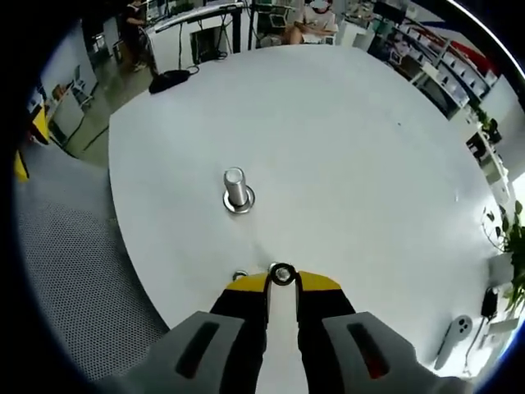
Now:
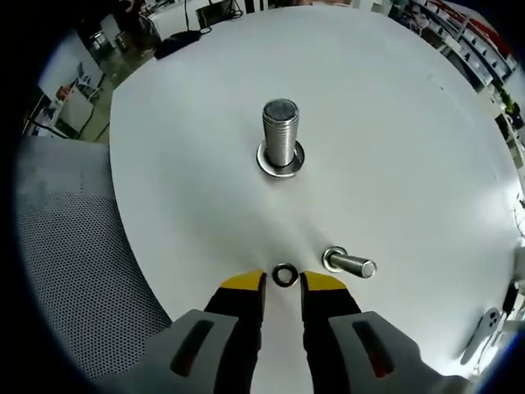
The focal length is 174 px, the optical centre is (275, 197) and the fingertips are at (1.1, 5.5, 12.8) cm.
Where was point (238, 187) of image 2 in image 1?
[210, 218]
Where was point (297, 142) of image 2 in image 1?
[251, 188]
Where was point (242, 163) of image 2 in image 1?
[213, 200]
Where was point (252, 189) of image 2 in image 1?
[220, 221]
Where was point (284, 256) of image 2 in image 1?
[244, 270]
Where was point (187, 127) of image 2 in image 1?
[175, 167]
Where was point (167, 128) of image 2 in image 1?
[159, 165]
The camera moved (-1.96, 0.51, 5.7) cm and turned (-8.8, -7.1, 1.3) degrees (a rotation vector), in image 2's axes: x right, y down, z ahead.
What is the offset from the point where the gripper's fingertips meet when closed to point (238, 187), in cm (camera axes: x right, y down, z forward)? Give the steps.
Match in image 1: (210, 218)
Lens distortion: small
Corrected for the turn = (210, 218) rotated by (8.8, 7.1, -1.3) degrees = (234, 192)
Shift in y = 192 − 187 = 5 px, too small to triangulate
Depth by eye ≈ 14.4 cm
Right of the camera = (x − centre x) × depth ÷ focal length = (238 − 275) × 14.4 ÷ 174 = -3.1 cm
Down from the camera = (y − centre y) × depth ÷ focal length = (187 − 197) × 14.4 ÷ 174 = -0.8 cm
From the fingertips = (right, down, depth) − fingertips = (-3.1, -0.8, 14.4) − (1.1, 5.5, 12.8) = (-4.2, -6.3, 1.6) cm
Between the fingers? no
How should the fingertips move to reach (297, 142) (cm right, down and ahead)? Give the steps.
Match in image 1: (251, 188)
Lens distortion: small
Corrected for the turn = (251, 188) rotated by (8.8, 7.1, -1.3) degrees = (272, 161)
Shift in x = 272 − 297 = -25 px
Pixels from centre = 272 − 275 = -3 px
Depth = (focal length × move right − pixels from centre × move ahead) ÷ shift = (174 × (-1.96) − (-3) × 5.7) ÷ (-25) = (-341.04 − (-17.1)) ÷ (-25) = -323.94 ÷ (-25) = 13.0 cm
Right of the camera ≈ 1.7 cm
Down from the camera ≈ -4.3 cm
From the fingertips = (right, down, depth) − fingertips = (1.7, -4.3, 13.0) − (1.1, 5.5, 12.8) = (0.6, -9.8, 0.2) cm
Between the fingers? no
